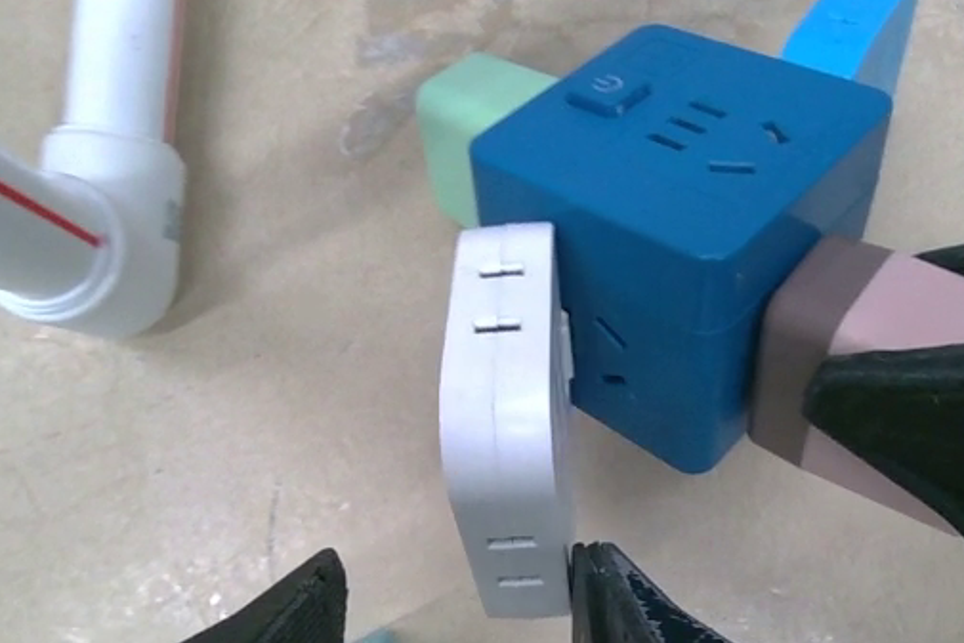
Operator: Measuring each object's horizontal distance from the right edge of the image, which is farther, the blue cube socket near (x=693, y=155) or the white plug?
Robot: the white plug
Operator: If a divider is placed between the white plug and the blue cube socket, on which side of it in the image does the white plug end up, left or right?
Robot: left
Operator: Sweeping upward from the bottom border of the picture, would the blue cube socket be reached before the white plug?
Robot: no
